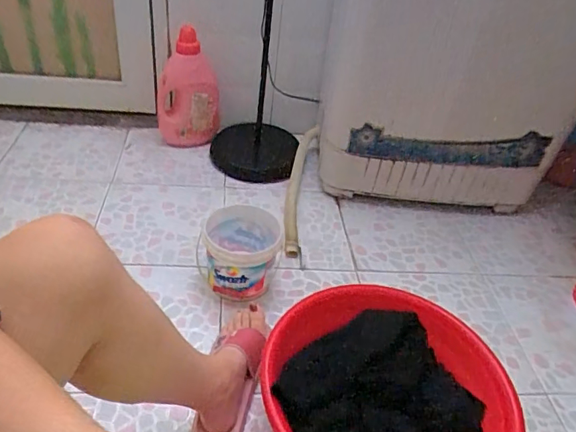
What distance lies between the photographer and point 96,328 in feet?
1.378

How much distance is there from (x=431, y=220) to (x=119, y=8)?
0.870 metres

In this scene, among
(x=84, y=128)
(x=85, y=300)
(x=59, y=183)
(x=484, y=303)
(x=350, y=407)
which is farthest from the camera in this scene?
(x=84, y=128)

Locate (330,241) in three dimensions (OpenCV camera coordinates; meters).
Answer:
(0.097, 0.059, 1.099)

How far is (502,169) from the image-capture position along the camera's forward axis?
1.141 metres

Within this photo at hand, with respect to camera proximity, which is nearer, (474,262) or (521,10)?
(521,10)

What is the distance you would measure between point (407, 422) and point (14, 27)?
116.9 centimetres

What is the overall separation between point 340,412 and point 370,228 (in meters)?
0.538

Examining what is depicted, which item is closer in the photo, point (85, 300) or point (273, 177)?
point (85, 300)

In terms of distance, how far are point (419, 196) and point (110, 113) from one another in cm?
83.9

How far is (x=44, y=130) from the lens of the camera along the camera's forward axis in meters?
1.227

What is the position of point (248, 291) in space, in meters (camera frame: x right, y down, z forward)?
(-0.075, 0.146, 0.914)

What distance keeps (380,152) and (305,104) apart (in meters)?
0.304

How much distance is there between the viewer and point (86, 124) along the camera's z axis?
1.264 metres

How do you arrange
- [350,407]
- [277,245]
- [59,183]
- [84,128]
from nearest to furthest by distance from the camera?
[350,407] → [277,245] → [59,183] → [84,128]

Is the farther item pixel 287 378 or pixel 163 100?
pixel 163 100

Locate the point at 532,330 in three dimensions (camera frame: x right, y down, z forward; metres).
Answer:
(0.485, 0.227, 0.961)

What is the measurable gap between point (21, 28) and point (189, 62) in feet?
1.346

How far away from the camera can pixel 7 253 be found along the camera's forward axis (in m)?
0.379

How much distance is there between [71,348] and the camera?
410 mm

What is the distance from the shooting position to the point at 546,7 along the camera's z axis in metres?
0.913

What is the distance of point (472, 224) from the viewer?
115.9 centimetres

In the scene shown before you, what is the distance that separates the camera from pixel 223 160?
1.339m
